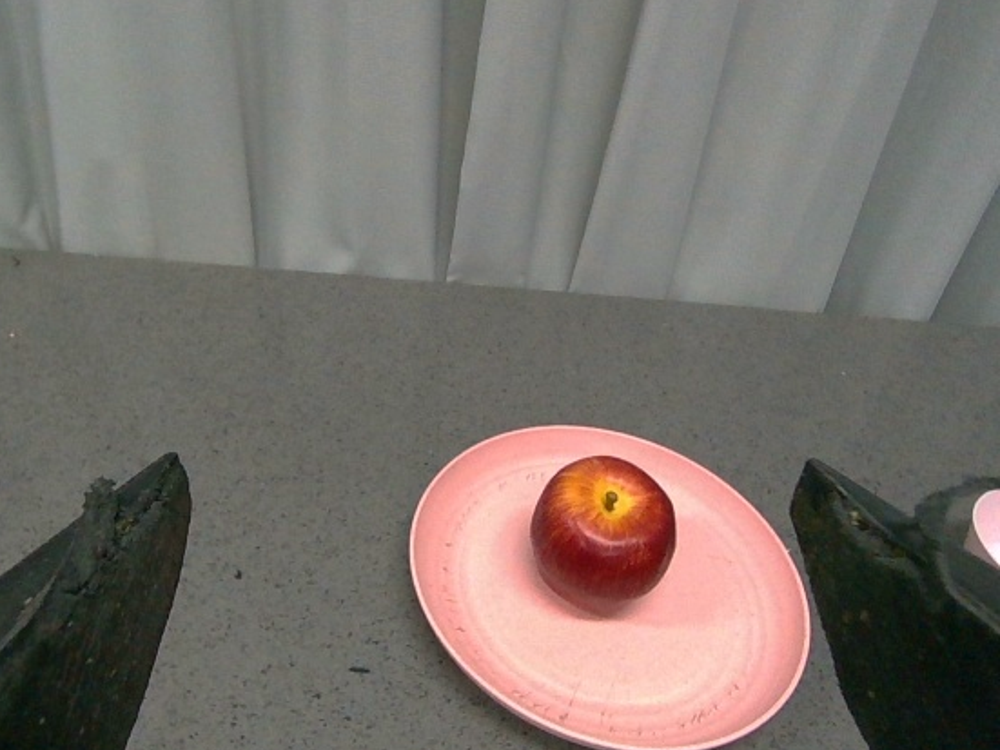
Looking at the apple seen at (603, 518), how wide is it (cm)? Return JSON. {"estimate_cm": 7.5}
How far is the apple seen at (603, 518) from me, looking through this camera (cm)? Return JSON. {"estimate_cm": 38.6}
